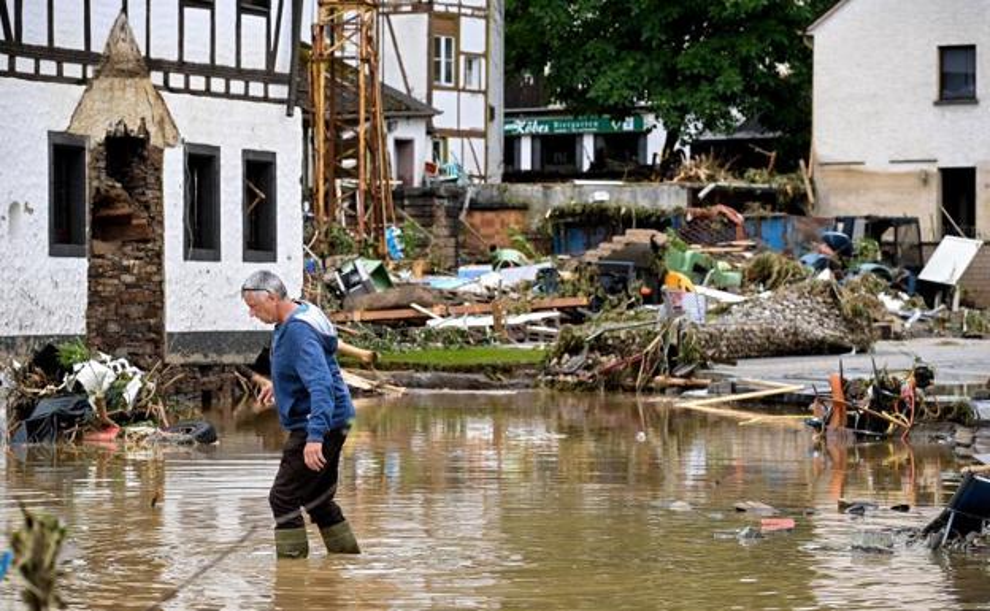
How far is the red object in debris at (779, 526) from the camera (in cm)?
1432.8
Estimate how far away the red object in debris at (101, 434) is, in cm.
2134.4
